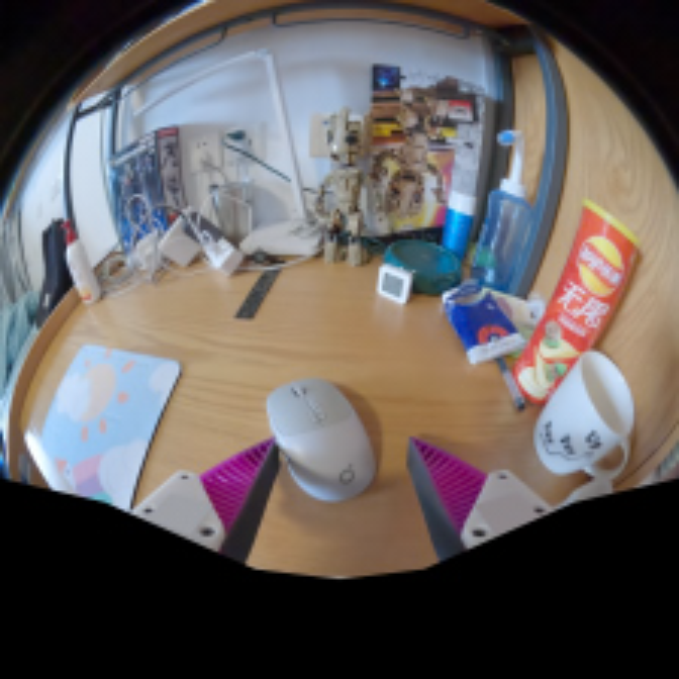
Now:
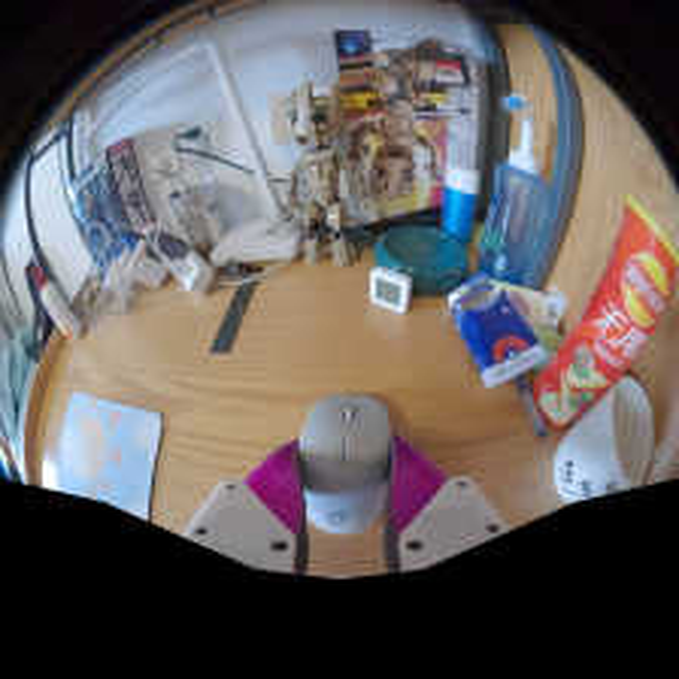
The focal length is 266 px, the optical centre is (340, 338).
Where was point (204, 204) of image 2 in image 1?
[242, 197]
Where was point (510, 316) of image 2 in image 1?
[494, 312]
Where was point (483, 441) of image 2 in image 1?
[468, 404]
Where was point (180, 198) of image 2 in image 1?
[219, 190]
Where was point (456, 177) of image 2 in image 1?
[457, 200]
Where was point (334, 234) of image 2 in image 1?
[351, 239]
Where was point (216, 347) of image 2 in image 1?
[241, 314]
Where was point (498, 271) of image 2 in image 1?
[487, 281]
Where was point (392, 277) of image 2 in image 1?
[397, 272]
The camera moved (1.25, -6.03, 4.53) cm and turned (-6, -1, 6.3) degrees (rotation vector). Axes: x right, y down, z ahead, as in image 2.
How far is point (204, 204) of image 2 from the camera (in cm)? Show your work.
Same point in image 1: (242, 197)
Lens distortion: too large to triangulate
Depth by eye ≈ 34.2 cm
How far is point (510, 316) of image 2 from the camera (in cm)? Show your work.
Same point in image 1: (494, 312)
Lens distortion: too large to triangulate
Depth by eye ≈ 23.1 cm
